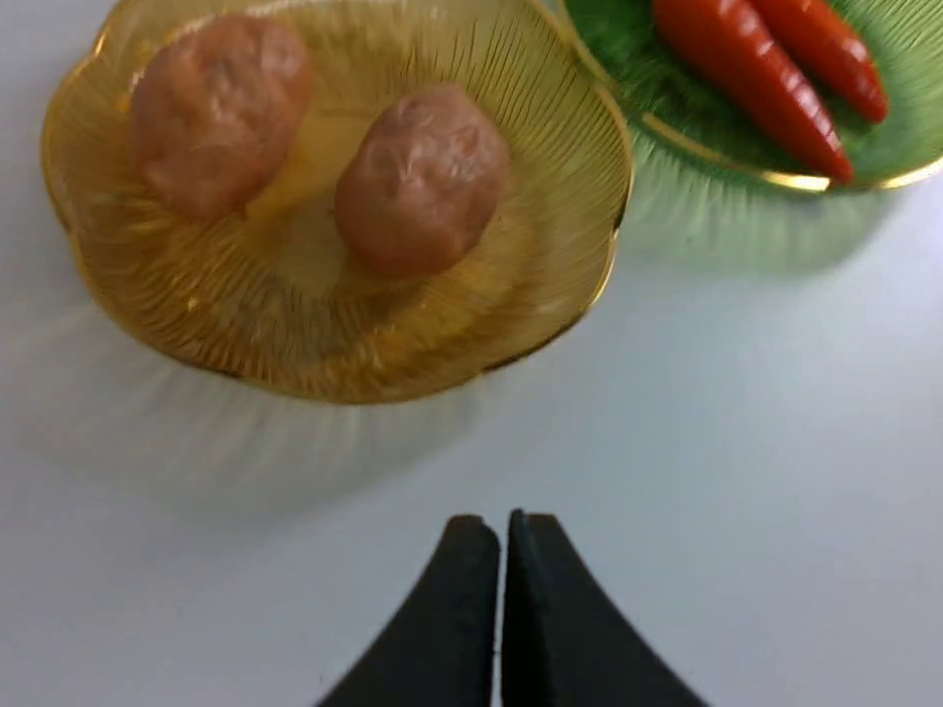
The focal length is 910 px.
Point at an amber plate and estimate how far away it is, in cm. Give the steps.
Pixel: (240, 292)
Edges: (49, 192), (630, 192)
Span in the image = 630 - 49 = 581 px
Actual span ≈ 21.7 cm
Depth = focal length * actual span / span in the image = 910 * 21.7 / 581 = 34.0 cm
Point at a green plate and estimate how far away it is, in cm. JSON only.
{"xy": [916, 18], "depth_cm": 49.9}
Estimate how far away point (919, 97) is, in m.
0.480
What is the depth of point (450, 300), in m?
0.366
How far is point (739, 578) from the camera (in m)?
0.371
